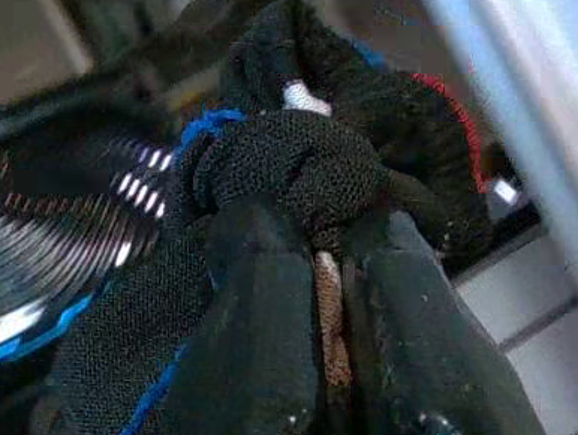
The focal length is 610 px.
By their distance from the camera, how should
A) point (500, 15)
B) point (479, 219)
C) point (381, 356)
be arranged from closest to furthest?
point (381, 356) → point (479, 219) → point (500, 15)

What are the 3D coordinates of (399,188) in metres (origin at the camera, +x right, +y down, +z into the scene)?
(0.019, -0.005, 0.107)

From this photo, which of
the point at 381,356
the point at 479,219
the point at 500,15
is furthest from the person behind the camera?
the point at 500,15

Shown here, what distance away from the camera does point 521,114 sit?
0.279 m

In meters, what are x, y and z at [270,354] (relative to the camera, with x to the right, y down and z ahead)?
(-0.002, 0.014, 0.062)

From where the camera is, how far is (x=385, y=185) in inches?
4.04

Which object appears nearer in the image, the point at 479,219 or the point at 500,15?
the point at 479,219

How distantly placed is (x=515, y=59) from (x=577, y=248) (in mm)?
95

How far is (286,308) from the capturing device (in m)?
0.068

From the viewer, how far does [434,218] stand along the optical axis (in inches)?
4.48

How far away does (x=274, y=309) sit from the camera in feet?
0.221

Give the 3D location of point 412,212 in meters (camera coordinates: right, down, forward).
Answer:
(0.022, -0.001, 0.108)

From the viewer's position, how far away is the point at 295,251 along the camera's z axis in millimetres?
83

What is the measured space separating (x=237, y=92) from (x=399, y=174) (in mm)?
41

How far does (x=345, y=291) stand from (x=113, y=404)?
0.045m

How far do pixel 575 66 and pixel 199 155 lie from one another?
0.654 feet

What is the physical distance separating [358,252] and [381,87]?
53 mm

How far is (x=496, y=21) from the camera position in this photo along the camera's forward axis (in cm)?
27.1

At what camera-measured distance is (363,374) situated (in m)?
0.069

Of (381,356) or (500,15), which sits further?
(500,15)

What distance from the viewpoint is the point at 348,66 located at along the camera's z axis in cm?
12.9

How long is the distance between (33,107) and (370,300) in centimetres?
70.1
